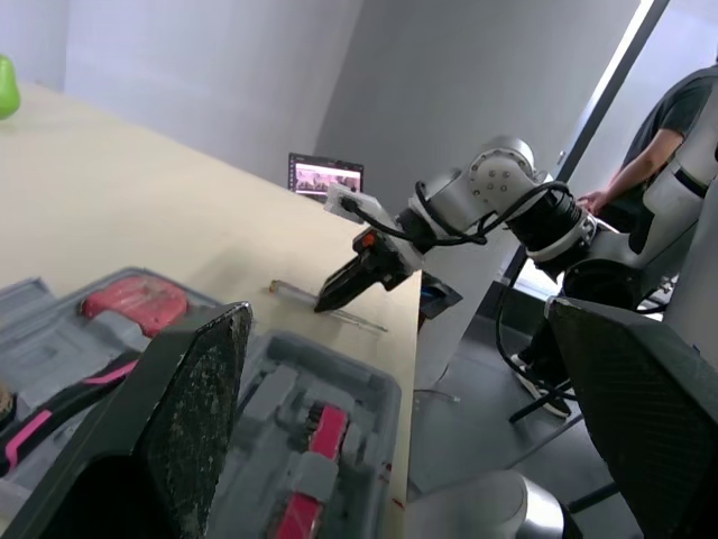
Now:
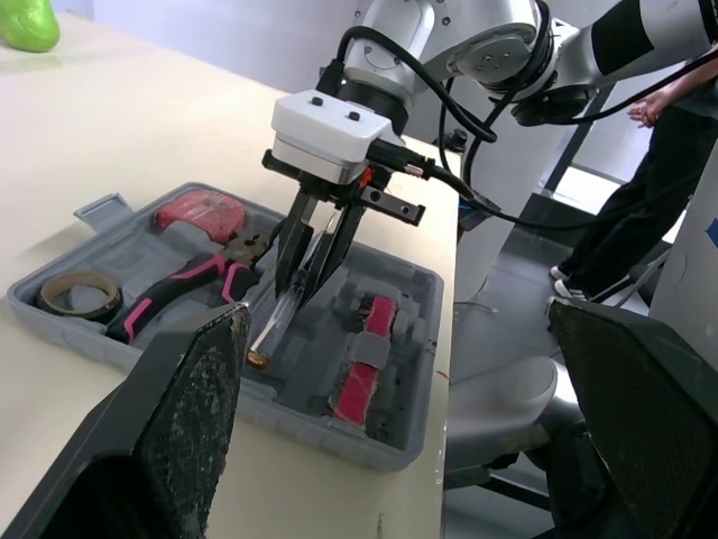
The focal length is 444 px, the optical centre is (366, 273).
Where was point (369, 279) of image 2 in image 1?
[320, 383]
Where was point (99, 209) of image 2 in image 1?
[13, 295]
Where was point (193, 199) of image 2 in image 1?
[130, 286]
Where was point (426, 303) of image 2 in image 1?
[382, 414]
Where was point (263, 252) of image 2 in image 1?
hidden
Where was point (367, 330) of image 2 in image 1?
[312, 450]
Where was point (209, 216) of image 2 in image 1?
[145, 306]
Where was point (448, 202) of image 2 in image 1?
[409, 295]
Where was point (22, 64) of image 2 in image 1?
out of view
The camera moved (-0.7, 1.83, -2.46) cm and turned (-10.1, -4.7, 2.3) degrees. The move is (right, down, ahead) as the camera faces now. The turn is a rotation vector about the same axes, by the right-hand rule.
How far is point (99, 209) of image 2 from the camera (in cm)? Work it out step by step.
Same point in image 1: (13, 295)
Lens distortion: too large to triangulate
Depth by eye ≈ 29.9 cm
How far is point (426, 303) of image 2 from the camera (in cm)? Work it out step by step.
Same point in image 1: (382, 414)
Lens distortion: small
With the camera's turn undone = (382, 414) rotated by (10.1, 4.7, -2.3) degrees = (421, 331)
Disparity in y = 331 − 303 = 28 px
Pixels from centre = 331 − 273 = 58 px
Depth = (focal length × move down − pixels from centre × move ahead) ÷ disparity = (444 × 1.83 − 58 × (-2.46)) ÷ 28 = (812.52 − (-142.68)) ÷ 28 = 955.2 ÷ 28 = 34.1 cm
